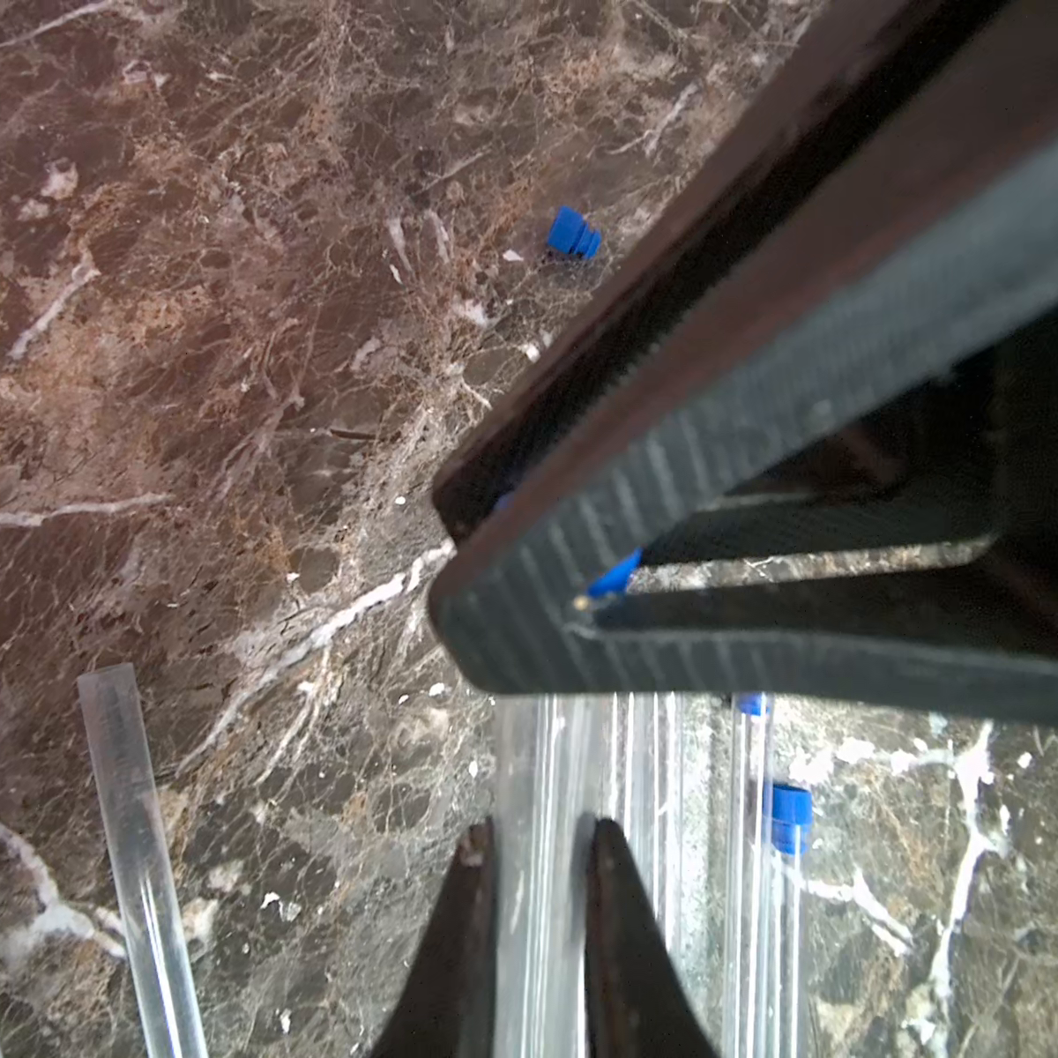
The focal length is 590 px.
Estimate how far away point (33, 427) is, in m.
0.208
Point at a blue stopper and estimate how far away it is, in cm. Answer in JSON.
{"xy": [792, 799], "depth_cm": 21.3}
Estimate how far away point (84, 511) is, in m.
0.205
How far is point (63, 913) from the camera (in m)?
0.183
